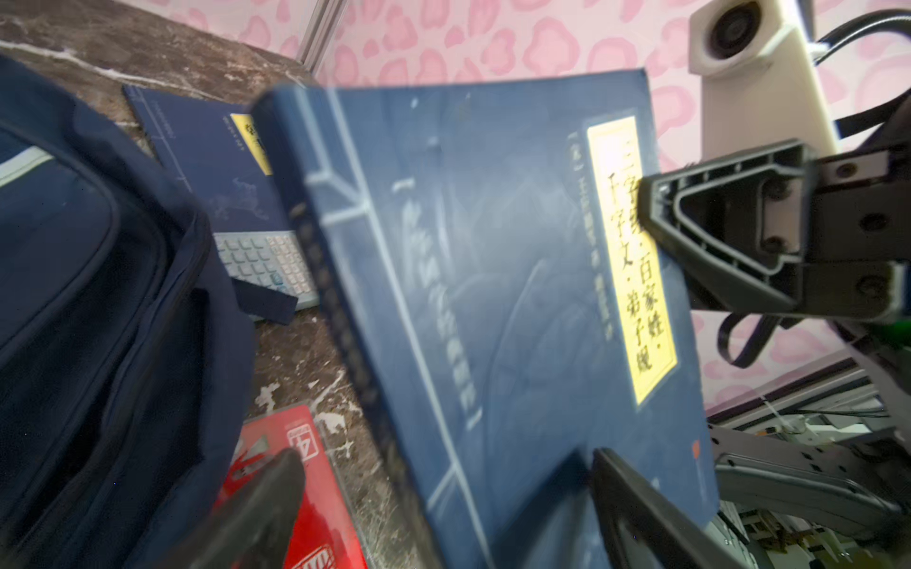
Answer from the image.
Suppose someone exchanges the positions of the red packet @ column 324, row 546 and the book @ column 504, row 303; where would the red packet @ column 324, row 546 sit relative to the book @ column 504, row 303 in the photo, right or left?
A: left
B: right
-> B: right
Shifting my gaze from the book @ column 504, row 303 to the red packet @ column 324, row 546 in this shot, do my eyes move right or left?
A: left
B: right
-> A: left
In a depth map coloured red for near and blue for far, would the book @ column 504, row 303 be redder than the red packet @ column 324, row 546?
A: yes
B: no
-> A: yes
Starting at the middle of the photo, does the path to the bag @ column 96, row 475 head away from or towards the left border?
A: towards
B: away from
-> A: towards
